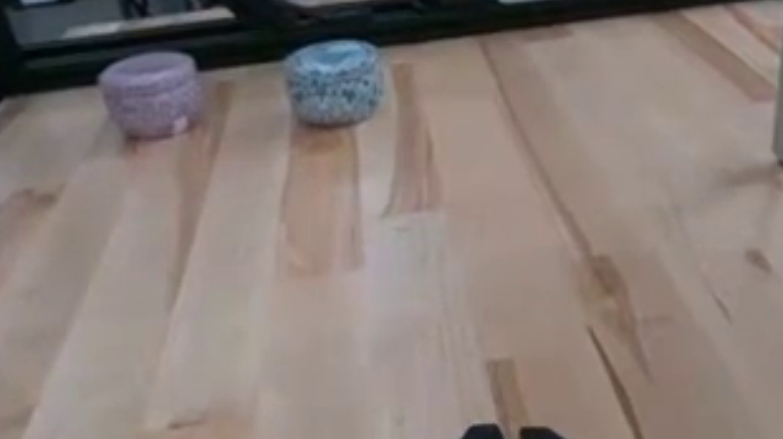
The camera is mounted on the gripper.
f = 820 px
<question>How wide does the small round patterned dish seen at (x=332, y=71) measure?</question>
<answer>About 2.3 in across.</answer>
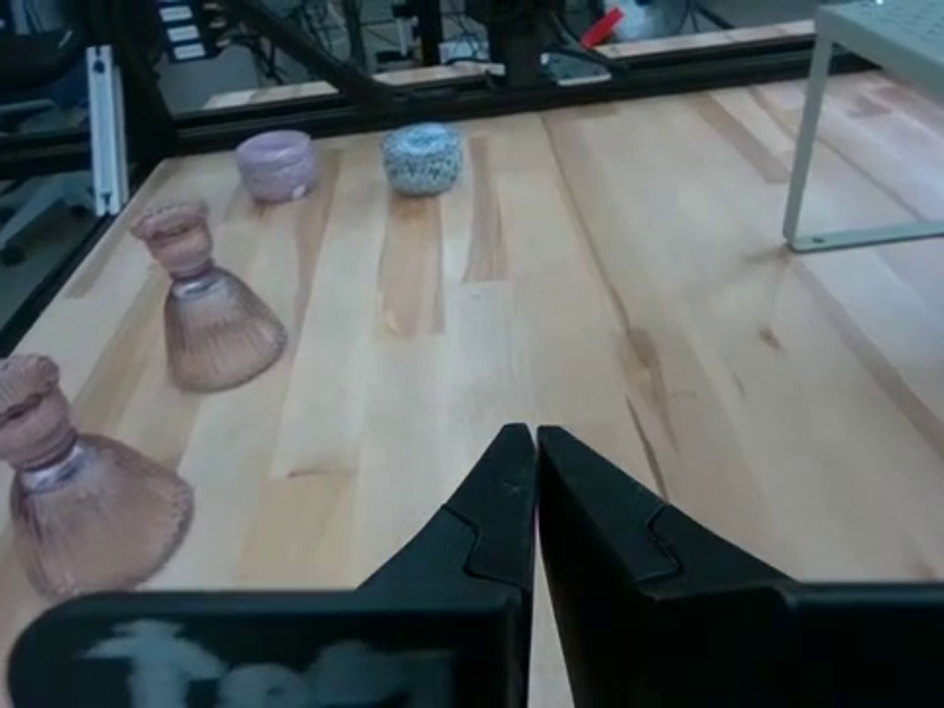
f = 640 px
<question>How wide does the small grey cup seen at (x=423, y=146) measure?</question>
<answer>About 2.3 in across.</answer>
